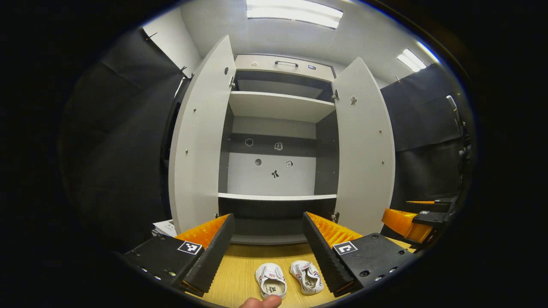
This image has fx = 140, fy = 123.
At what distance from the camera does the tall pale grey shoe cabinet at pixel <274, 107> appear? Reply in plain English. Roughly 0.598 m from the viewpoint.
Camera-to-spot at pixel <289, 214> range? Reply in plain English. About 0.647 m from the camera.
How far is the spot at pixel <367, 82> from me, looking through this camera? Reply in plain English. I'd estimate 0.295 m.
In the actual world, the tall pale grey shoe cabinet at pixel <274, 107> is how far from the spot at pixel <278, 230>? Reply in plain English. I get 0.618 m.
